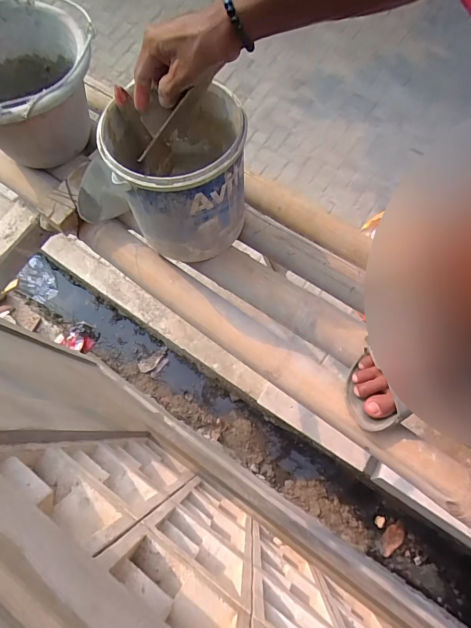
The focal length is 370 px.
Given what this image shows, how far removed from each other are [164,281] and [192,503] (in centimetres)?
52.3

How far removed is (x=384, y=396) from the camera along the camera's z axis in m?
0.499

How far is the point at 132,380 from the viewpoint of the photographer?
216.2 cm

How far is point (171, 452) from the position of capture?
1.113 metres

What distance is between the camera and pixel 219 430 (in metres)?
2.085

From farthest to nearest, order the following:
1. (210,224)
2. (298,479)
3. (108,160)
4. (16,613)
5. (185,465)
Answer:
(298,479), (185,465), (210,224), (108,160), (16,613)

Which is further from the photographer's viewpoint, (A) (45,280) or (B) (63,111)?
(A) (45,280)

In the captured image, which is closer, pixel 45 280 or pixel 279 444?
pixel 279 444

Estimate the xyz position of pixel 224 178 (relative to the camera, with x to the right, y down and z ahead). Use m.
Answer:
(-0.014, -0.164, 0.451)

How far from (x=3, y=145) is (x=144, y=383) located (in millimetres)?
1707

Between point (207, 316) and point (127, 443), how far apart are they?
497 millimetres

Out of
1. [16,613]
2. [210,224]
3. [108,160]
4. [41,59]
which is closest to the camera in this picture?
[16,613]

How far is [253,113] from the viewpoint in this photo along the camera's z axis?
7.062 feet

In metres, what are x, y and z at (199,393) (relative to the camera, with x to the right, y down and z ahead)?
(-0.209, 0.461, 2.165)

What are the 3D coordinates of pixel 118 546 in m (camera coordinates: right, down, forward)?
(-0.141, 0.281, 0.453)

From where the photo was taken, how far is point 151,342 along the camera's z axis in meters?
2.251

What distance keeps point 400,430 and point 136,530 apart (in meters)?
0.390

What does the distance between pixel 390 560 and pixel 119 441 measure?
1.682 m

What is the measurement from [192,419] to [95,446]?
141.7 centimetres

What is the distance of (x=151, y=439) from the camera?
1107 mm

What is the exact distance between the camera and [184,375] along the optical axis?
2.176 meters

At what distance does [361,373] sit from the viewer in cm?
51.6
